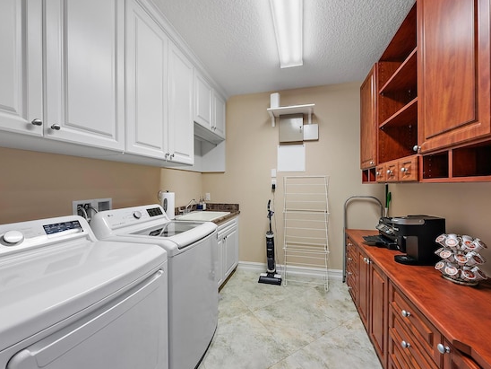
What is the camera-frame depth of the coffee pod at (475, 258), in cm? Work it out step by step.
Edges: (466, 258), (483, 258)
Actual size across the line of sight ≈ 8.5 cm
Size in pixels = 483 − 466 = 17 px
Focal length ≈ 210 px
Distance from the camera = focal length × actual size ÷ size in pixels = 210 × 8.5 ÷ 17 = 105.0 cm
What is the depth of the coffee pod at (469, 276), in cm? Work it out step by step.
Edges: (460, 275), (476, 275)
Actual size across the line of sight ≈ 8.2 cm
Size in pixels = 476 − 460 = 16 px
Distance from the camera = focal length × actual size ÷ size in pixels = 210 × 8.2 ÷ 16 = 107.6 cm
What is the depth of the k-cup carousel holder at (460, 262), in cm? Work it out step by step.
Edges: (463, 234), (463, 285)
Actual size across the line of sight ≈ 26.5 cm
Size in pixels = 285 − 234 = 51 px
Distance from the camera = focal length × actual size ÷ size in pixels = 210 × 26.5 ÷ 51 = 109.1 cm
